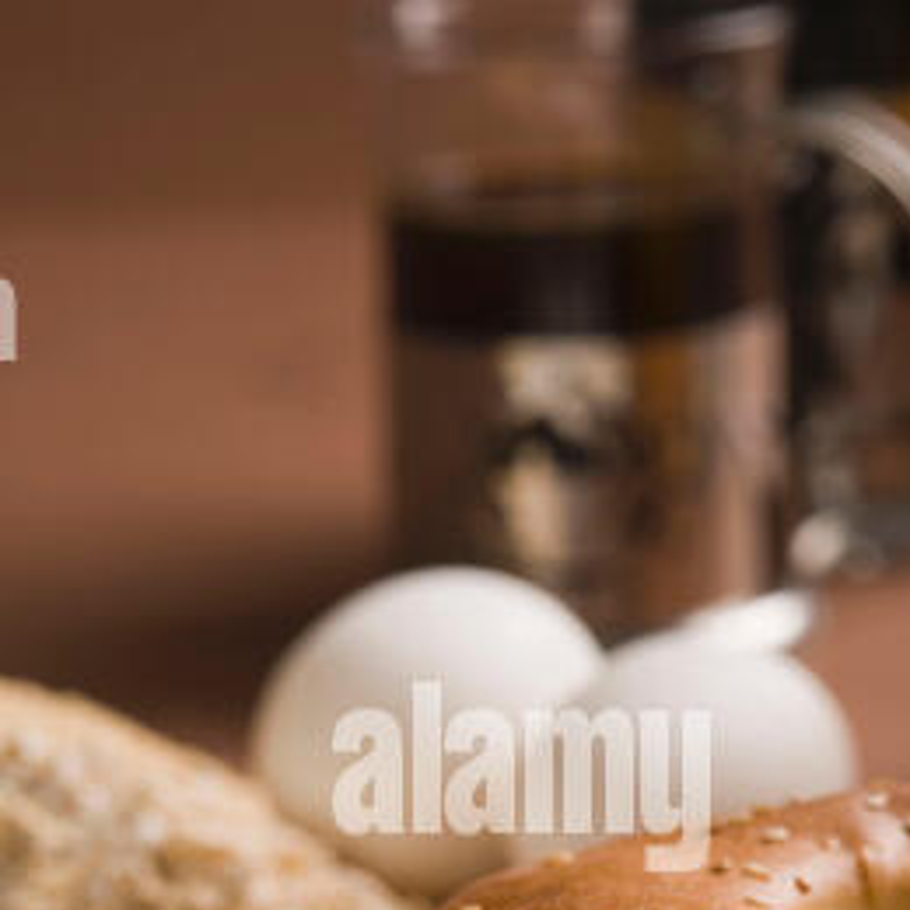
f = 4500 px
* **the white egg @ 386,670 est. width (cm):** 4.3
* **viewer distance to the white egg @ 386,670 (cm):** 57.1
